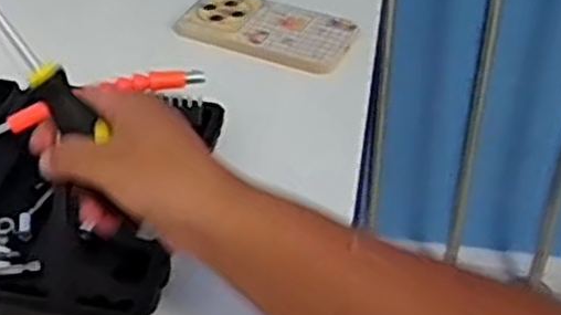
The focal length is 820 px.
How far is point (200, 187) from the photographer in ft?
1.337

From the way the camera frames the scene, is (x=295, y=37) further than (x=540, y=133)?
No

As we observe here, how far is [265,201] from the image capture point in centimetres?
41.0

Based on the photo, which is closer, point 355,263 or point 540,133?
point 355,263

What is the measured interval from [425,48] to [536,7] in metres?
0.201

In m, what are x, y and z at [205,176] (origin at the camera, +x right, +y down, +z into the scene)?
(-0.038, 0.009, 0.411)

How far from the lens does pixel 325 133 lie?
0.849m

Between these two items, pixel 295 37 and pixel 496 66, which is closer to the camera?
pixel 295 37

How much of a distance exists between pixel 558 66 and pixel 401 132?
277 millimetres

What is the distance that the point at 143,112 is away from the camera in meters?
0.430

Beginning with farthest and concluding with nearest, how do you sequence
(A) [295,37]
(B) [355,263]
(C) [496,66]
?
(C) [496,66] > (A) [295,37] > (B) [355,263]

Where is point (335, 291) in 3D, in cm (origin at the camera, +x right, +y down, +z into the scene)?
(2.5, 6.4, 40.8)

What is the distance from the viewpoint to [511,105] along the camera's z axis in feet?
4.278

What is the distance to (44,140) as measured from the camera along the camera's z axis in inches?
17.77

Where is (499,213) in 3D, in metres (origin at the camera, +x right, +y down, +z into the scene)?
(0.346, 0.087, 1.363)

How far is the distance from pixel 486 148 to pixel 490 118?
0.050 metres

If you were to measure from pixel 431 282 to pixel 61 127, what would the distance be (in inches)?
8.22

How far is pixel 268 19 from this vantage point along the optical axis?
76.0 cm

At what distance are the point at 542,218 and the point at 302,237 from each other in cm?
104.7

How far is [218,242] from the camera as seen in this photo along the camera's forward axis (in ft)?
1.356

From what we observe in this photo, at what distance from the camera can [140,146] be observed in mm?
417

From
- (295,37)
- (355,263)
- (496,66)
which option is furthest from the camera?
(496,66)

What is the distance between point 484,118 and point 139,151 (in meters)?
0.966
